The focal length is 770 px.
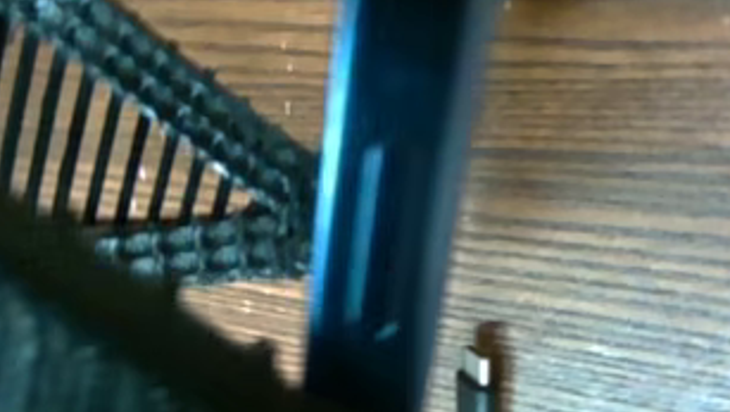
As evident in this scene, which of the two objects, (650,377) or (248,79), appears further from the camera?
(248,79)

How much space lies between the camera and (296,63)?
188 millimetres

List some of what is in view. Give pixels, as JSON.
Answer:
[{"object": "phone", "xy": [407, 98]}]

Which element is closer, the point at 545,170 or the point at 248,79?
the point at 545,170

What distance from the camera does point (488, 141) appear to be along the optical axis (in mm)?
173

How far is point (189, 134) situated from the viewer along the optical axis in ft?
0.367

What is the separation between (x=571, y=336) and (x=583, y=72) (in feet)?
0.192

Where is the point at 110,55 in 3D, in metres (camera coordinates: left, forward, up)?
(0.037, 0.110, 0.021)

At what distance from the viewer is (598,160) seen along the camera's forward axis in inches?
6.44

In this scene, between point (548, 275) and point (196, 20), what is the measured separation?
107 millimetres

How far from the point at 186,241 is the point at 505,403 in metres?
0.102

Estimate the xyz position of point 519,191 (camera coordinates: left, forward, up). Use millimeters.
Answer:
(-34, 172, 3)

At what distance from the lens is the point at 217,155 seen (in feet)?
0.370

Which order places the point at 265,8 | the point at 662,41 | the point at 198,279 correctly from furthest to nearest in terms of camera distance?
the point at 265,8
the point at 662,41
the point at 198,279

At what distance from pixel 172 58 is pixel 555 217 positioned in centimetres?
9.5

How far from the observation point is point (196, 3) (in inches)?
7.73

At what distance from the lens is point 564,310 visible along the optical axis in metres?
0.175

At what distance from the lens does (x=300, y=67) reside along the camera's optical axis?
188 mm
